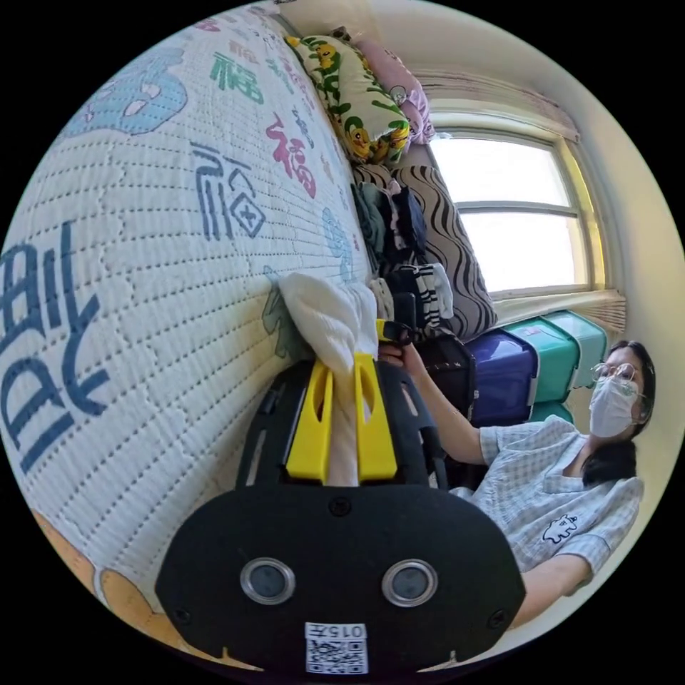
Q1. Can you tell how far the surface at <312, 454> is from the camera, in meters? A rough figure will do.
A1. 0.07 meters

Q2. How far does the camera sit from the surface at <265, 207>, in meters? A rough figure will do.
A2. 0.11 meters

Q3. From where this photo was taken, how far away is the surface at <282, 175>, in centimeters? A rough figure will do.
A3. 13 centimeters

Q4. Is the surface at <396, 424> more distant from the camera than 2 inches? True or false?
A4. true

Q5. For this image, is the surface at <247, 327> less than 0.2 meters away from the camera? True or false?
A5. true

